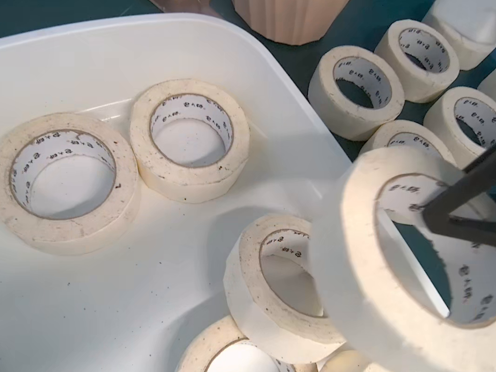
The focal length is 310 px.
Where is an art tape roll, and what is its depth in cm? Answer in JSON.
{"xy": [180, 99], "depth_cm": 31.7}
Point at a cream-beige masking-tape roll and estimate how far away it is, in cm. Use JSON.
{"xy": [478, 341], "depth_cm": 15.1}
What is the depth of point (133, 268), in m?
0.27
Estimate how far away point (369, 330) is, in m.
0.15
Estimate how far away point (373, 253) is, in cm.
15.4
